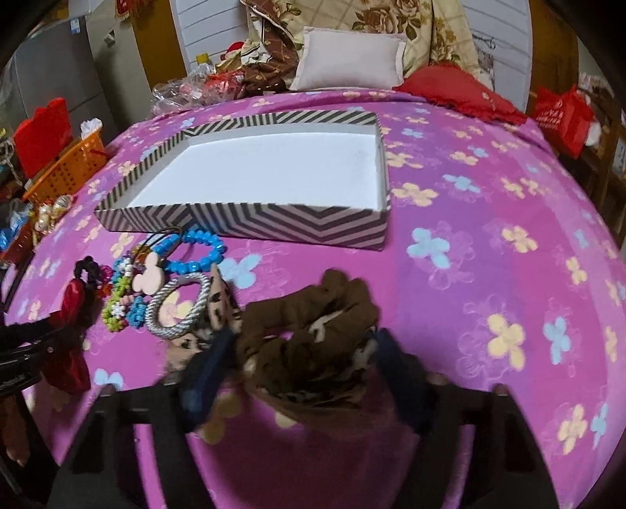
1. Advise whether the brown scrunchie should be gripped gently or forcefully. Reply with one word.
Gently
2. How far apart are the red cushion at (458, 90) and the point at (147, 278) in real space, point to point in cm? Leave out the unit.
74.8
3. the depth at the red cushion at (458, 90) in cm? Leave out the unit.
39.4
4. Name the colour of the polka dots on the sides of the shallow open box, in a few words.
No dots; grey-and-white zigzag stripes
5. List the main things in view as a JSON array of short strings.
["shallow open box", "brown scrunchie", "beaded bracelets", "silver bangle", "white pillow", "red cushion", "orange basket", "floral bedsheet", "red bag", "gripper jaws"]
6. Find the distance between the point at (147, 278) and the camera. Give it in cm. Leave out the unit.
16.1
